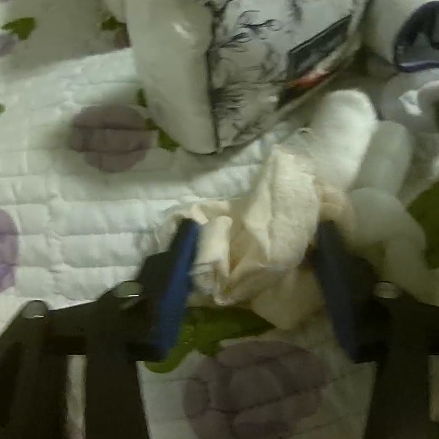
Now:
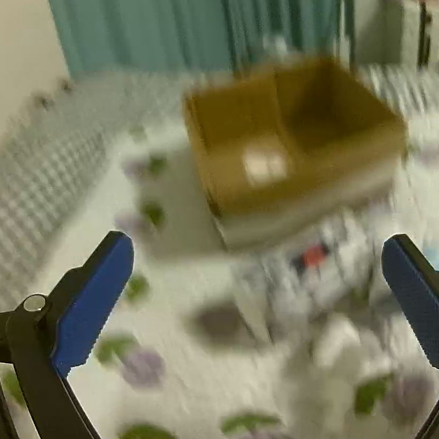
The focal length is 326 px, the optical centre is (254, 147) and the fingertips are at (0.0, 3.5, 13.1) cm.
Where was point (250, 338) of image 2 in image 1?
[169, 155]
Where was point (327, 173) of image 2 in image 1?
out of view
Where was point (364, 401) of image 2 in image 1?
[434, 238]
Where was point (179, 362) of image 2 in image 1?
[43, 217]
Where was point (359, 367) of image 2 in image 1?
[401, 170]
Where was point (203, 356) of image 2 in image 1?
[85, 199]
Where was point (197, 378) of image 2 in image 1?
[78, 243]
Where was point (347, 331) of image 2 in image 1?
[365, 108]
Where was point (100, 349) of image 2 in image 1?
out of view
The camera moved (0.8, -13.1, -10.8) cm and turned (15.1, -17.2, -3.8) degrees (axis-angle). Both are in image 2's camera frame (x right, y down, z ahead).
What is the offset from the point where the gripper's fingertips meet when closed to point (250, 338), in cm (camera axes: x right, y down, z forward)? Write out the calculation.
Same point in image 1: (169, 155)
Lens distortion: too large to triangulate
Estimated depth ≈ 25.8 cm
Right of the camera ≈ -0.4 cm
Down from the camera ≈ 17.4 cm
Offset = (right, down, depth) - fingertips = (-0.4, 17.4, 25.8) - (0.0, 3.5, 13.1) = (-0.4, 13.9, 12.7) cm
Between the fingers? no
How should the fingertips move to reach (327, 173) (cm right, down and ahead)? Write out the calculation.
Same point in image 1: out of view, so can't triangulate
Estimated depth ≈ 29.3 cm
Right of the camera = (x - centre x) * depth / focal length = (327 - 254) * 29.3 / 326 = 6.6 cm
Down from the camera = (y - centre y) * depth / focal length = (173 - 147) * 29.3 / 326 = 2.3 cm
Offset = (right, down, depth) - fingertips = (6.6, 2.3, 29.3) - (0.0, 3.5, 13.1) = (6.6, -1.2, 16.2) cm
Between the fingers? no
